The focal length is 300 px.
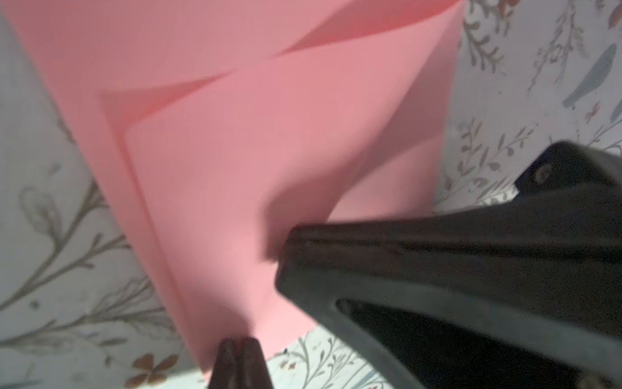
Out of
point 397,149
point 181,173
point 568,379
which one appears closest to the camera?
point 181,173

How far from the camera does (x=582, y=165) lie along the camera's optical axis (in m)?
0.11

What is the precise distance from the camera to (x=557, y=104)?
0.501 feet

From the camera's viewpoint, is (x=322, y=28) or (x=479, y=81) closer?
(x=322, y=28)

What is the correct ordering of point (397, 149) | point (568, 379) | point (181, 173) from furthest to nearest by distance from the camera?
point (397, 149) > point (568, 379) > point (181, 173)

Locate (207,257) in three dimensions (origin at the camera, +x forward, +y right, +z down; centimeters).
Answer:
(7.1, -2.5, 1.4)

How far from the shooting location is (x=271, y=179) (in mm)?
73

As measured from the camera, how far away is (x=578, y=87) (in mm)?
157

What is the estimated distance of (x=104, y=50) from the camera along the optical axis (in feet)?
0.13

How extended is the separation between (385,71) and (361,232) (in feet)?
0.12

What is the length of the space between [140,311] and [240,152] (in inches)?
1.72

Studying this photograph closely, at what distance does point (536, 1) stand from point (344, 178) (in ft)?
0.26

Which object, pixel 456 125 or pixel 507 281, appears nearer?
pixel 507 281

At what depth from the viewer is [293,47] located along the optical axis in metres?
0.06

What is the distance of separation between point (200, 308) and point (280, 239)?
0.089ft

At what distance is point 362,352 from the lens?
0.292 ft

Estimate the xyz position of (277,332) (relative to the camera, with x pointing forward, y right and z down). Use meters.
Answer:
(0.104, -0.012, 0.044)

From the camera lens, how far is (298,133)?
0.07 meters

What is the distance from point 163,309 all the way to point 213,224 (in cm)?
2.6

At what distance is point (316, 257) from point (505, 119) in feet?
0.32

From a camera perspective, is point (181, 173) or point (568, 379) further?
point (568, 379)

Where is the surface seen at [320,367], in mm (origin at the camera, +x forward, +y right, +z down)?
(139, 3, 70)

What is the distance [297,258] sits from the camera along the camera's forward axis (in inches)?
3.00
